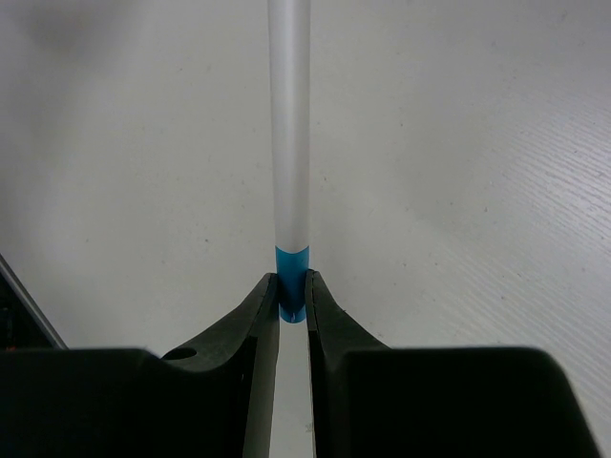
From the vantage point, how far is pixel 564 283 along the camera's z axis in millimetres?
222

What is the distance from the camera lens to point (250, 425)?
0.071 m

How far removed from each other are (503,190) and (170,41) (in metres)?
0.320

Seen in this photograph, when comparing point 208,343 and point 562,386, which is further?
point 208,343

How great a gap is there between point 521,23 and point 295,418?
1.046ft

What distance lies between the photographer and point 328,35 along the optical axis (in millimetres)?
287

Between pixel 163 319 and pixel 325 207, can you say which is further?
pixel 163 319

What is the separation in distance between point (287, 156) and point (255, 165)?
194 millimetres

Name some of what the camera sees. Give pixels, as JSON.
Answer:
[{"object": "blue band", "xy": [293, 272]}]

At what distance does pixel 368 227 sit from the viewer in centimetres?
27.3

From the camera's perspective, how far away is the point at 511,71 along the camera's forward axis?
0.770 feet

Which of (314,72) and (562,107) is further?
(314,72)

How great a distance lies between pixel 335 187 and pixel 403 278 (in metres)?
0.083

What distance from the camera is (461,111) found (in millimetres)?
247

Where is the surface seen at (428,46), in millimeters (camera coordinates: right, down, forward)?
(83, -127, 256)

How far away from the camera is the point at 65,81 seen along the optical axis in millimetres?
422

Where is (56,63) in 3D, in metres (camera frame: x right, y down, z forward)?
(-0.289, -0.194, 0.429)

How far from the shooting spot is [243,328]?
0.089 m
